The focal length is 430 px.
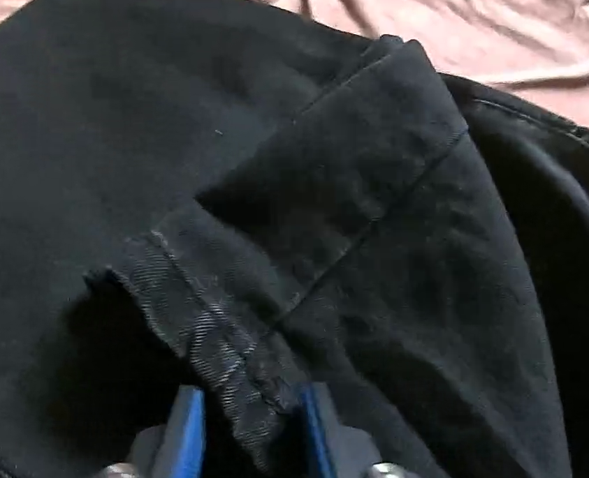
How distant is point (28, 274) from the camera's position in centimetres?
14.8

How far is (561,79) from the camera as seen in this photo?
307mm

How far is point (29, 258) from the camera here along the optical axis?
0.151 m

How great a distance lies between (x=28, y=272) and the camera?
0.148 m

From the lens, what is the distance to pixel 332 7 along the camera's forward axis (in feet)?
1.011
